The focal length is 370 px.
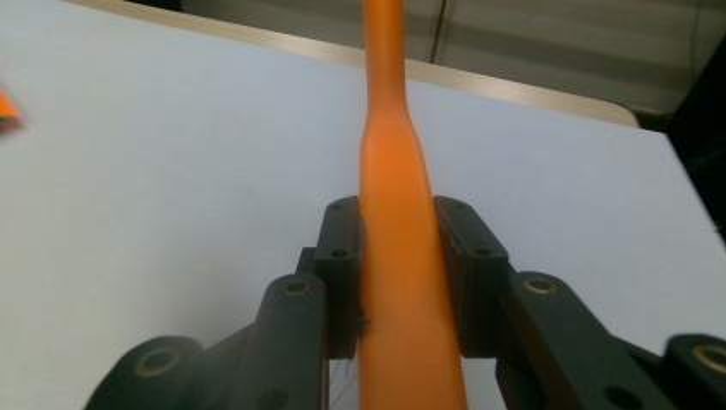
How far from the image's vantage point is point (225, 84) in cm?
33.0

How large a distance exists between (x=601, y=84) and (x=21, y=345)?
152.0cm

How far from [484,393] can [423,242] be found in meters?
0.095

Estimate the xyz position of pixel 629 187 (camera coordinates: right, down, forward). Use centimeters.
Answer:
(18.7, -1.2, 26.1)

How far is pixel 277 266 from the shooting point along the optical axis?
0.189m

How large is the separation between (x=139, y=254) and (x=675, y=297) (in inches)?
10.92

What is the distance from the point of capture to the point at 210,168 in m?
0.242

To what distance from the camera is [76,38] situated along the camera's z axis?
0.382 meters

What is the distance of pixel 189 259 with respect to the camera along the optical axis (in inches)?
7.40

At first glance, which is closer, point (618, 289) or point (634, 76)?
point (618, 289)

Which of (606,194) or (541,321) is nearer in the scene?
(541,321)

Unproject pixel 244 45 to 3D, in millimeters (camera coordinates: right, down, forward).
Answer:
(-127, -171, 397)

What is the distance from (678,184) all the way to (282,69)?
0.342 meters

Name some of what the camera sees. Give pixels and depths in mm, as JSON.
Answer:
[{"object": "orange brush", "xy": [395, 180], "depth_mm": 112}]

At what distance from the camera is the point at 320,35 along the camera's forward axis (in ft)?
4.700

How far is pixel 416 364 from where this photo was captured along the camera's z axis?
2.93 inches

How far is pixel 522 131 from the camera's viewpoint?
0.307 m

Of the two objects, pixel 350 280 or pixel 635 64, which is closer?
pixel 350 280
